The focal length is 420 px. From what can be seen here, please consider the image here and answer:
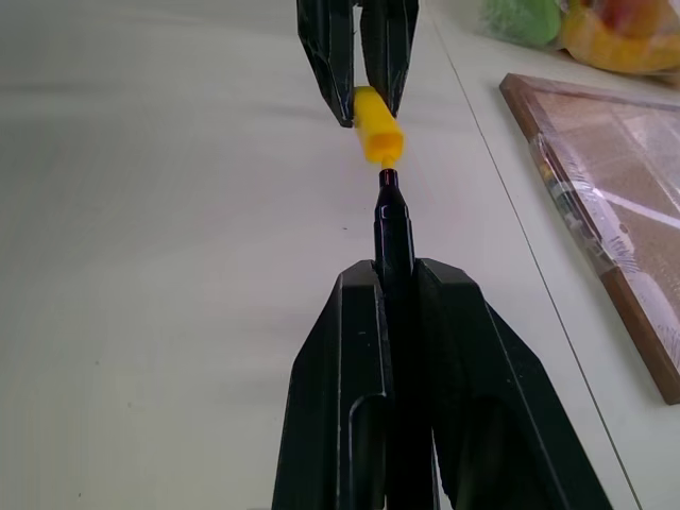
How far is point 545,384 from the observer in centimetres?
6.1

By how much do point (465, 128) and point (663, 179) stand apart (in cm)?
21.2

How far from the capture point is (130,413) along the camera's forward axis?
18.1cm

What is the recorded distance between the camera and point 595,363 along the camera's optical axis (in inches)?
10.67

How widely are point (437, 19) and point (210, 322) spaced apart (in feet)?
1.495

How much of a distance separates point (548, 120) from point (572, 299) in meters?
0.195

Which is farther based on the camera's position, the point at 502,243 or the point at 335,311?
the point at 502,243

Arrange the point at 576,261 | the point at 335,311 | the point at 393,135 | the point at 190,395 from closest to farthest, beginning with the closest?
the point at 335,311 → the point at 393,135 → the point at 190,395 → the point at 576,261

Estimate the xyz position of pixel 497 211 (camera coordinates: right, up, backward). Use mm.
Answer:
(128, 33, -327)

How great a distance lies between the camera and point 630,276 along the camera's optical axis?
12.13 inches

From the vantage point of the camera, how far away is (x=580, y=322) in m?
0.287

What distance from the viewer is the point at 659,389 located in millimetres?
274

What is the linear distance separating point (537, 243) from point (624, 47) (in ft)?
1.111

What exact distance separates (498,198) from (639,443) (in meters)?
0.188

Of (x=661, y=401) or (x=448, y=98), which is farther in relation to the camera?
(x=448, y=98)

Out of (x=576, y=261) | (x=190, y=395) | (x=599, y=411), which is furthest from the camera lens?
(x=576, y=261)

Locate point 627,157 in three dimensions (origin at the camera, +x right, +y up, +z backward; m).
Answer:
(0.290, 0.095, -0.411)

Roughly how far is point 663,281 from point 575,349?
0.112 m

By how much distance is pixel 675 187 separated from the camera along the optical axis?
407 mm

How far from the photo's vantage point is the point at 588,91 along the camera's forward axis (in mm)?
450

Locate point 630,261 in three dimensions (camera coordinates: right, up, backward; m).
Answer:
(0.229, -0.006, -0.320)

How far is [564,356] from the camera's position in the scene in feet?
0.882

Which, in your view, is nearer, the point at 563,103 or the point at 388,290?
the point at 388,290
